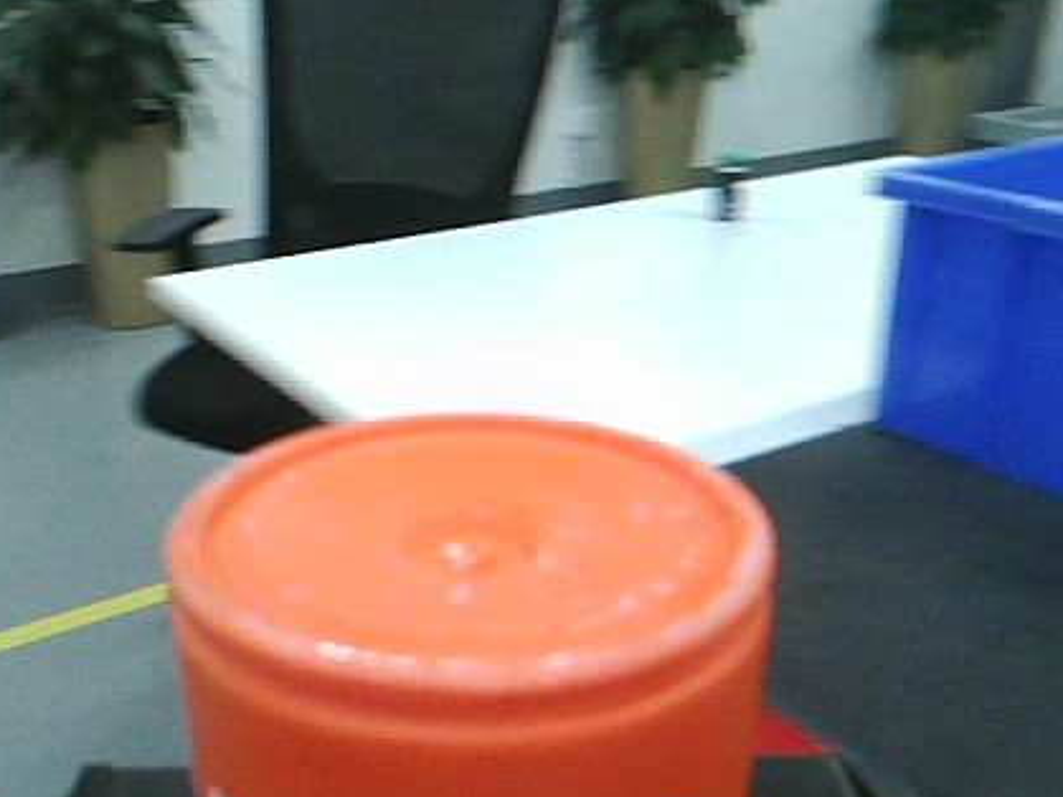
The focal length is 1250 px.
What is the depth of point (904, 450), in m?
0.829
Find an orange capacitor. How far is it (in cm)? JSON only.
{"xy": [470, 775], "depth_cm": 7.8}
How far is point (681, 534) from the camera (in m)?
0.092
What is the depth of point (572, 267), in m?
1.380
